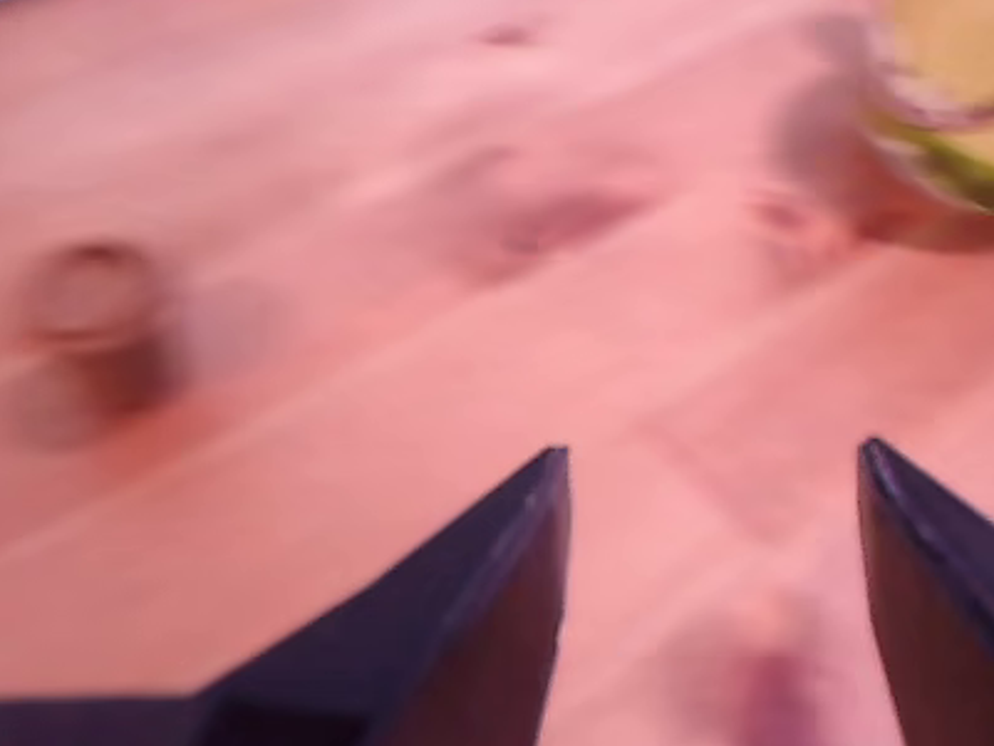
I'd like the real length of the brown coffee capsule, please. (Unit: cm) I'd put the brown coffee capsule at 4 cm.
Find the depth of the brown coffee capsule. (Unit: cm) Somewhere near 23 cm.
